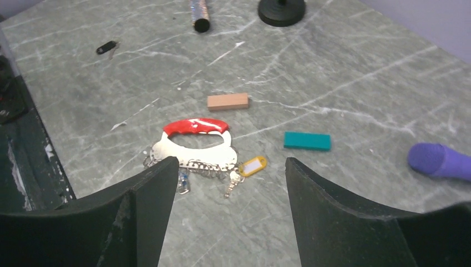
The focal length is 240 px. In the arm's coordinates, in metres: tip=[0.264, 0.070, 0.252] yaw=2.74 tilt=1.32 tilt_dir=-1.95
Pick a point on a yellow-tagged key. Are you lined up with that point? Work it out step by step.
Yellow-tagged key: pixel (255, 164)
Where the gripper would land if it went straight down: (251, 214)
Gap right in the image ≈ 0.009 m
Gap up in the image ≈ 0.080 m
Image right, in the arm's axes = (cos(yaw), sin(yaw)) = (cos(2.74), sin(2.74)) = (-0.920, 0.391)
Image up, in the arm's axes = (-sin(yaw), cos(yaw)) = (-0.391, -0.920)
Move = gap right * image right + gap up * image up = 0.009 * (-0.920, 0.391) + 0.080 * (-0.391, -0.920) = (-0.040, -0.070) m
Target = tip + move = (0.264, 0.070) + (-0.040, -0.070) = (0.224, 0.000) m
Distance to move = sqrt((-0.040)^2 + (-0.070)^2) = 0.081 m
Lined up (within 0.02 m)? 0.081 >= 0.02, so no
